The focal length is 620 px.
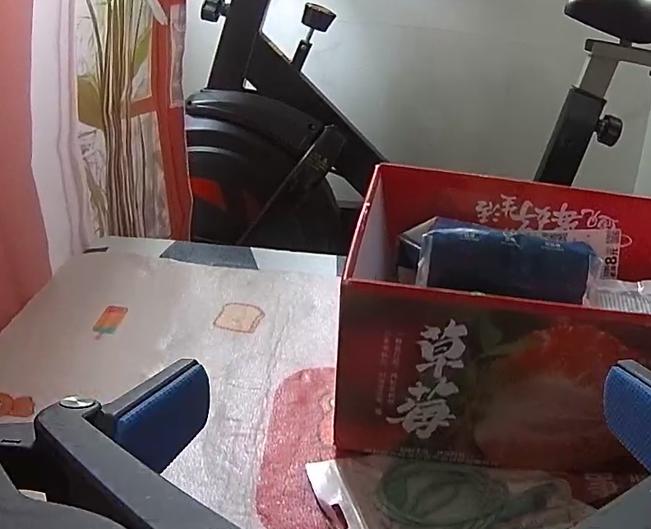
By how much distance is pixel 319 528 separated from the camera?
34.2 centimetres

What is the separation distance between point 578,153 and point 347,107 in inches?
20.10

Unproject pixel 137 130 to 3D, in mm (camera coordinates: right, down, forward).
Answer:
(-239, -163, 736)

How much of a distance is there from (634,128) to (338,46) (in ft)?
2.219

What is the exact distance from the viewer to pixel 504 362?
345 mm

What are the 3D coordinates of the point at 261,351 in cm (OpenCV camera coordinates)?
(-5.3, 7.2, 50.1)

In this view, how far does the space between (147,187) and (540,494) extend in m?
0.620

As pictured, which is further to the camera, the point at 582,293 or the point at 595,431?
the point at 582,293

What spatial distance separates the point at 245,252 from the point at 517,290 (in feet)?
1.086

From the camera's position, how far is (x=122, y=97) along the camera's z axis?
68.3 cm

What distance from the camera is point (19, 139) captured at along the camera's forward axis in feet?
1.605

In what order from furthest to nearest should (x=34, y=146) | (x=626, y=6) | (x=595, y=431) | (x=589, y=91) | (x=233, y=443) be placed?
(x=589, y=91), (x=626, y=6), (x=34, y=146), (x=233, y=443), (x=595, y=431)

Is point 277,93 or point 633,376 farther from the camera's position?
point 277,93

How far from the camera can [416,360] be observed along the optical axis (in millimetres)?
355

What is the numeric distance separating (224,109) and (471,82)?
532 mm

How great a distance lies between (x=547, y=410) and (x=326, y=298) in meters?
0.270

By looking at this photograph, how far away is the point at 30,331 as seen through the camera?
19.44 inches

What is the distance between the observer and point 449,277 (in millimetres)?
442

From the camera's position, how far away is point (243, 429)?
41.6 cm

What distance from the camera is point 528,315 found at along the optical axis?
0.329 meters

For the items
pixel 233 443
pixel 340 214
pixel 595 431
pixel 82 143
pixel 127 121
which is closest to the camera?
pixel 595 431

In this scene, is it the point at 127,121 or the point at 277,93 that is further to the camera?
the point at 277,93

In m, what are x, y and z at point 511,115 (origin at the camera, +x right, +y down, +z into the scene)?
(0.390, -0.313, 1.227)
